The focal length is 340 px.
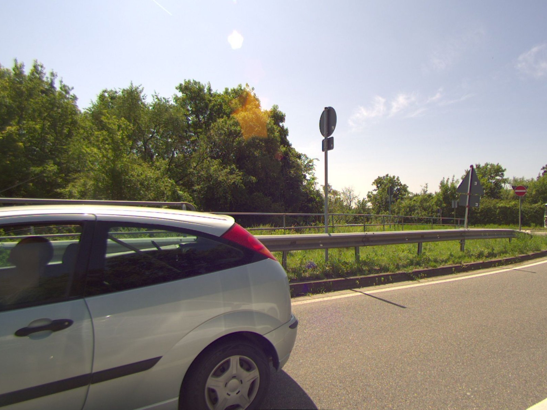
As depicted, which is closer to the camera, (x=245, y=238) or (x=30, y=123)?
(x=245, y=238)

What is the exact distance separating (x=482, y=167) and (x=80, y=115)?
192ft

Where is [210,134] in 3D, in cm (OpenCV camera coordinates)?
(-423, -463, 2328)

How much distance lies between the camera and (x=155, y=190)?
1732cm

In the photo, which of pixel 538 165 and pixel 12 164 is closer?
pixel 12 164

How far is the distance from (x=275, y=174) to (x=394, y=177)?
1827 inches

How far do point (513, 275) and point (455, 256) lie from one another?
141 cm

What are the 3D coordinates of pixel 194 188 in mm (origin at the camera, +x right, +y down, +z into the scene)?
(-5100, -1012, 22129)

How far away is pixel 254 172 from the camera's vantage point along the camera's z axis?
909 inches

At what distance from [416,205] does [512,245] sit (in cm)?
4677

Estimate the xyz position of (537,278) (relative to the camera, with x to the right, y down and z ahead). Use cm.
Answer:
(554, 149, 673)

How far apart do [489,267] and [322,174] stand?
16.5ft

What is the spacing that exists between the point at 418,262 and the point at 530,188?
49940 mm

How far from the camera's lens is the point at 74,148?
755 inches

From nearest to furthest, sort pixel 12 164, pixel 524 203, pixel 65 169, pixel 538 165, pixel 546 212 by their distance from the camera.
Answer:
pixel 12 164 < pixel 65 169 < pixel 546 212 < pixel 524 203 < pixel 538 165

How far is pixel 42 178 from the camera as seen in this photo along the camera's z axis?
18.8 metres

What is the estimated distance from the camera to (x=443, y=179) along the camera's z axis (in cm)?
5053

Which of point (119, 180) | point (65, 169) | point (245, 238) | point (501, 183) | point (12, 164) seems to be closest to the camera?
point (245, 238)

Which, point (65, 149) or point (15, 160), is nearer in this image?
point (15, 160)

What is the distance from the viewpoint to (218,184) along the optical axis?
878 inches

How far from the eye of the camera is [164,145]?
71.3 ft

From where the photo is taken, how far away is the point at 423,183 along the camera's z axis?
5985cm

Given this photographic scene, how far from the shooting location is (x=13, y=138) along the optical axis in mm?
17192
